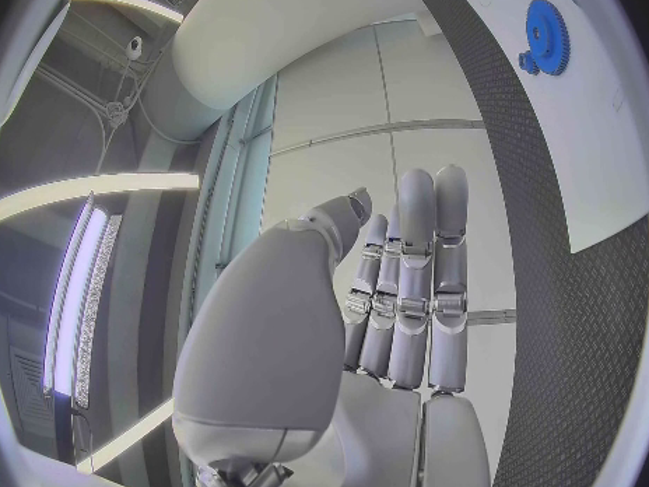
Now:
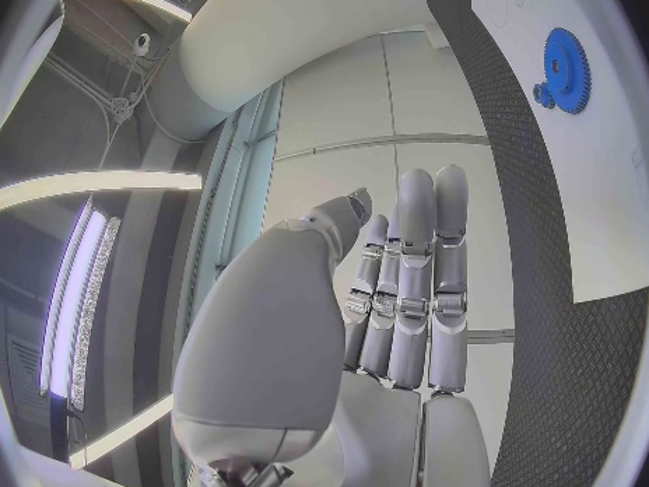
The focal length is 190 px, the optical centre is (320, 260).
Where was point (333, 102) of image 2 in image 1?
[328, 95]
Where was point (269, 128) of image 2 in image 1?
[264, 123]
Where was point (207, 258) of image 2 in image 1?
[207, 257]
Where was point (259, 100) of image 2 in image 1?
[253, 96]
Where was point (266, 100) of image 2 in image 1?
[260, 96]
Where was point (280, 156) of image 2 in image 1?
[277, 150]
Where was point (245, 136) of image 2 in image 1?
[240, 133]
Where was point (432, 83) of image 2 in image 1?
[426, 71]
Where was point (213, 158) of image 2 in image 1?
[209, 157]
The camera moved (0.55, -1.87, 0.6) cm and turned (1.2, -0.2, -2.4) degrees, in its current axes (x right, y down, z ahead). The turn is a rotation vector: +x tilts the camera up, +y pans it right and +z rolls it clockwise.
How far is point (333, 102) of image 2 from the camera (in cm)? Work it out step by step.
Match in image 1: (328, 95)
Lens distortion: too large to triangulate
Depth ~ 116.7 cm
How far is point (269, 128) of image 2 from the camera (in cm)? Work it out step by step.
Match in image 1: (264, 123)
Lens distortion: too large to triangulate
Depth ~ 196.5 cm
